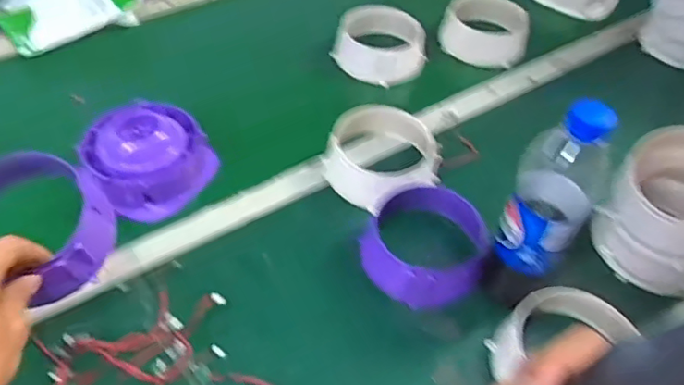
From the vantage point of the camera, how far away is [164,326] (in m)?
0.537

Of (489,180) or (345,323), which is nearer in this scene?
(345,323)

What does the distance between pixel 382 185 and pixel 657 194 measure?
30.8cm

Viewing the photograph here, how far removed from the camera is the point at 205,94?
1.002m

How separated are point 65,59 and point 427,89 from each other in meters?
0.610

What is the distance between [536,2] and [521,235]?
71.2 cm

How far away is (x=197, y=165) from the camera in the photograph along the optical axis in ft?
2.211

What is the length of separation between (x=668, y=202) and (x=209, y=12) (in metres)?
0.711

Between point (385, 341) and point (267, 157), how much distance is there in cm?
54.8

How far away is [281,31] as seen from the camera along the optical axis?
894 millimetres

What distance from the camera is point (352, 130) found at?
30.71 inches

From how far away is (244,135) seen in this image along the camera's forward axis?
1.018m

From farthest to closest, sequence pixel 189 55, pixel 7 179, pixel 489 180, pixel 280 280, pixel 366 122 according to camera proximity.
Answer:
pixel 189 55
pixel 366 122
pixel 489 180
pixel 280 280
pixel 7 179

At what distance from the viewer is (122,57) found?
986 mm

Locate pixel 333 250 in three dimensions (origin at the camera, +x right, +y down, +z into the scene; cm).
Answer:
(-0.9, 6.2, 61.3)

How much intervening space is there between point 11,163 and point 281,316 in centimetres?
27.5

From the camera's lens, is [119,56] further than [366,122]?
Yes

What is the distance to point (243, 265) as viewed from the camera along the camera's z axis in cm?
58.3

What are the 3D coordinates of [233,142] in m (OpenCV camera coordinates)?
(-0.195, -0.091, 1.032)

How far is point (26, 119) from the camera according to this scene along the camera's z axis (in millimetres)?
988

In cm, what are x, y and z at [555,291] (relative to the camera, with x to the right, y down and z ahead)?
(19.4, 9.0, 52.3)

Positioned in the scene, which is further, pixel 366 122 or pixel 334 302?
pixel 366 122

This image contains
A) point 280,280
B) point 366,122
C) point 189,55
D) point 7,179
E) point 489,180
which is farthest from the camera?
point 189,55
